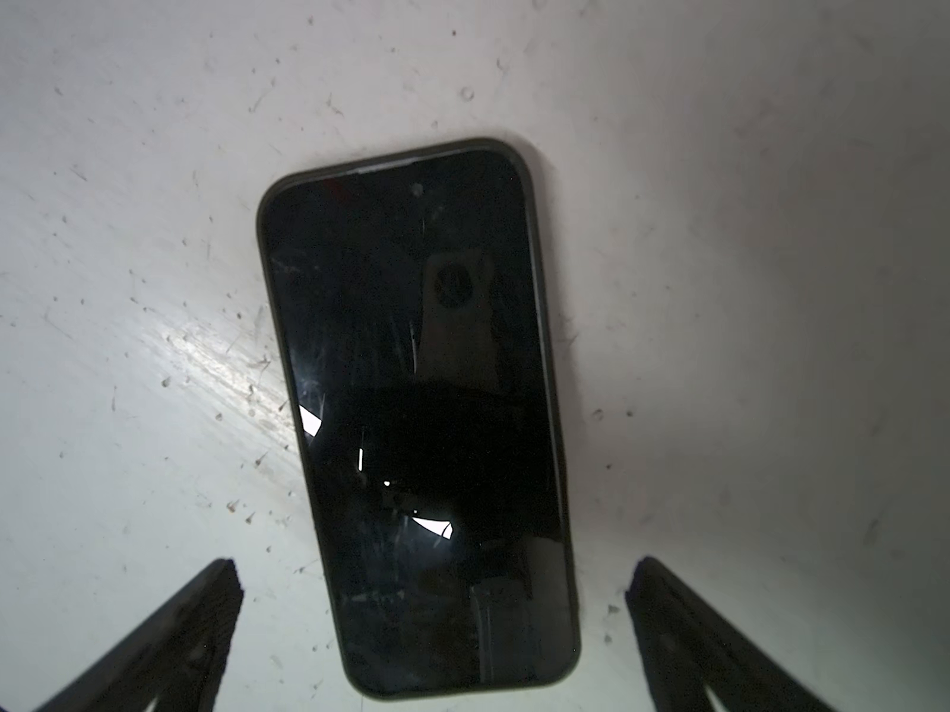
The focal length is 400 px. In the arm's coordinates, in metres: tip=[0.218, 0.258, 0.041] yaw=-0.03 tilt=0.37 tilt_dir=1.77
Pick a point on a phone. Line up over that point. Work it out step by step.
Phone: pixel (415, 420)
Where the gripper would land: (438, 520)
Offset right in the picture ≈ -0.006 m
Offset up in the picture ≈ 0.029 m
Picture right, in the arm's axes = (cos(yaw), sin(yaw)) = (cos(-0.03), sin(-0.03)) = (1.000, -0.030)
Picture up, in the arm's axes = (-sin(yaw), cos(yaw)) = (0.030, 1.000)
Move = offset right × picture right + offset up × picture up = -0.006 × (1.000, -0.030) + 0.029 × (0.030, 1.000) = (-0.005, 0.029) m
Target = tip + move = (0.218, 0.258) + (-0.005, 0.029) = (0.213, 0.287) m
Distance to move = √((-0.005)² + 0.029²) = 0.029 m
Already lined up (within 0.02 m)? 0.029 ≥ 0.02, so no
